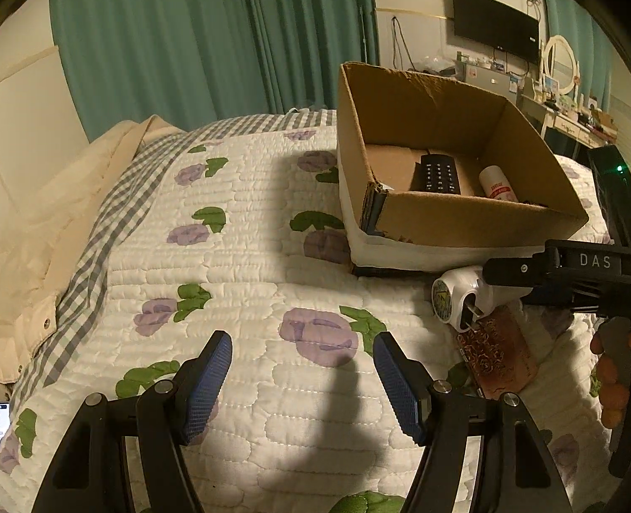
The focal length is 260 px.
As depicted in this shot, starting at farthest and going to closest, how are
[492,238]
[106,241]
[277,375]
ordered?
[106,241]
[492,238]
[277,375]

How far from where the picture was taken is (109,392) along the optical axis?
10.7cm

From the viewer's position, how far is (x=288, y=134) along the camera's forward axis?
33.9 cm

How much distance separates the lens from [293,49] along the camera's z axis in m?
1.53

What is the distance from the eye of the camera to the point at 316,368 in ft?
0.44

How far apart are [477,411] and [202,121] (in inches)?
58.90

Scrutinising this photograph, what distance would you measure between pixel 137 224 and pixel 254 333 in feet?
0.73

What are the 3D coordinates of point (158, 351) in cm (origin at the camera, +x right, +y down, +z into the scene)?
(-10.4, 6.2, 13.9)

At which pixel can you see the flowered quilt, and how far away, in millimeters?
(244, 251), 217 millimeters

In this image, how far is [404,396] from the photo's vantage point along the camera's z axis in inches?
2.97

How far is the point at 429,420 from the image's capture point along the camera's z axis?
0.06 metres

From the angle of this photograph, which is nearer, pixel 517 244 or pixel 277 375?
pixel 277 375

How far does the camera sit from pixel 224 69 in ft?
4.00

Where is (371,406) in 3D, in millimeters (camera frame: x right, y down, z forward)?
(32, 83, 124)

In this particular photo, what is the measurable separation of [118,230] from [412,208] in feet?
0.99

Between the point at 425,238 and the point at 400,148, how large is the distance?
198 millimetres

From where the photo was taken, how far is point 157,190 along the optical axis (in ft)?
0.95

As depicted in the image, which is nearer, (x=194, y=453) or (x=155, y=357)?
(x=194, y=453)

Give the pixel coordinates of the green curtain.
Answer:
(210,45)
